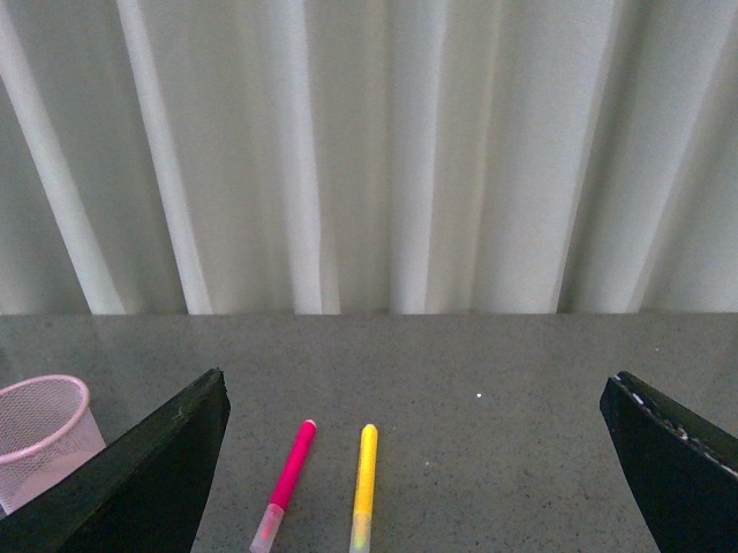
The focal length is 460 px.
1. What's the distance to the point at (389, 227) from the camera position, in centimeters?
61.9 cm
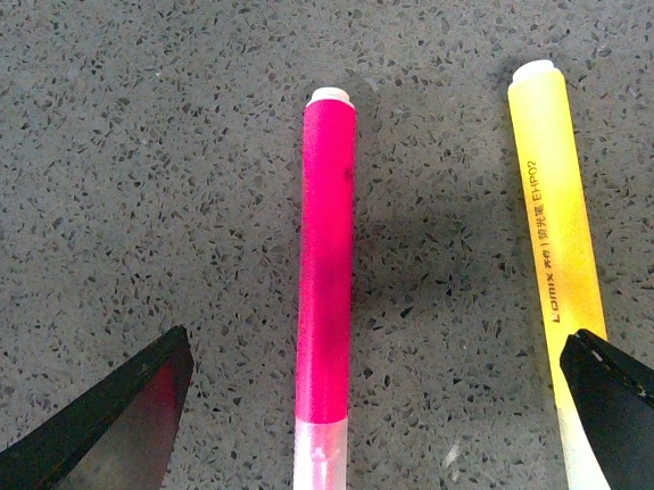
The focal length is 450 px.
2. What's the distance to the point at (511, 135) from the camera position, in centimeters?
13.4 cm
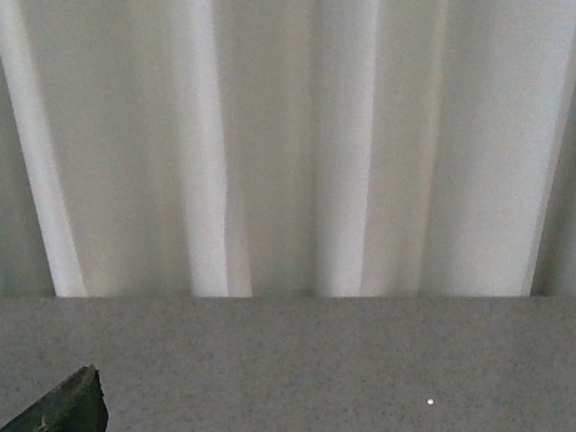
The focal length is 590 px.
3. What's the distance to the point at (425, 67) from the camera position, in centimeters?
55.7 cm
